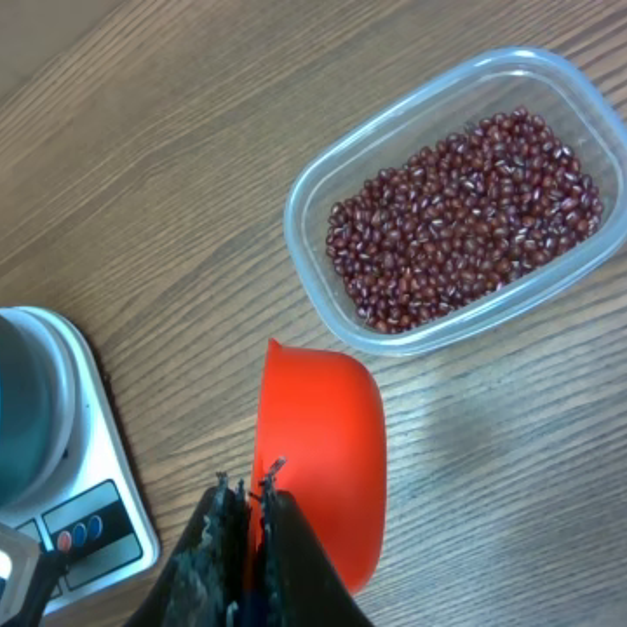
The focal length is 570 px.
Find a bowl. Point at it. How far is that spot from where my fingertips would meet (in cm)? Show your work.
Where the fingertips would meet: pixel (262, 519), depth ≈ 9.5 cm
Bowl: pixel (514, 77), depth ≈ 27.5 cm
Ahead = object depth − fingertip depth = 27.5 − 9.5 = 18.0 cm
Right of the fingertips ≈ 12.3 cm
Down from the fingertips ≈ -14.9 cm
Total distance = √(ahead² + right² + down²) = √(18.0² + 12.3² + (-14.9)²) = 26.4 cm
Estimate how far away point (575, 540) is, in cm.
28.4
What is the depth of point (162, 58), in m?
0.45
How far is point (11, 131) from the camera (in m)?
0.51
